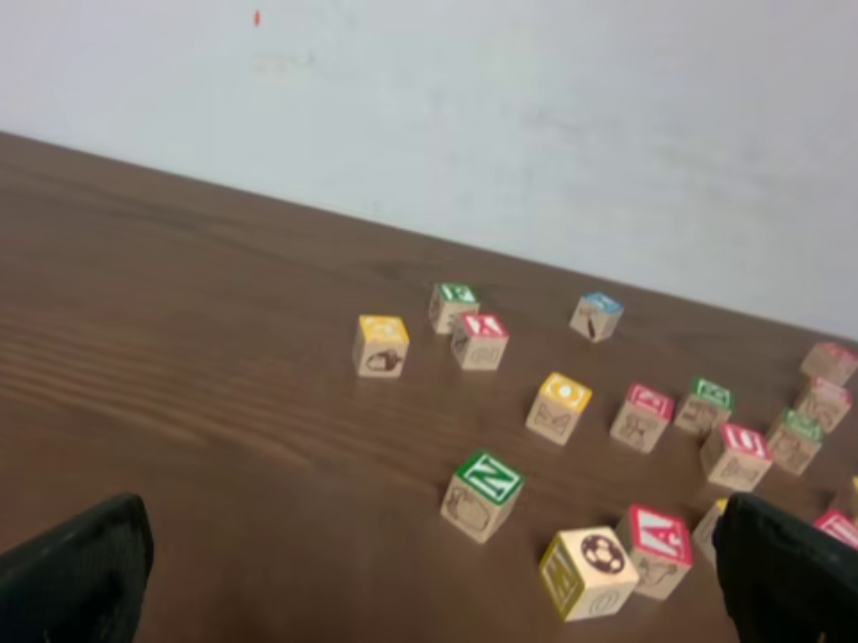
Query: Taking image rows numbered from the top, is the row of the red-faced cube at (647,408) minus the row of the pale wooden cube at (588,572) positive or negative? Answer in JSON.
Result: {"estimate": "negative"}
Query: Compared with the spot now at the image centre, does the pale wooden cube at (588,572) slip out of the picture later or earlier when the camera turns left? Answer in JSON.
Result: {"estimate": "earlier"}
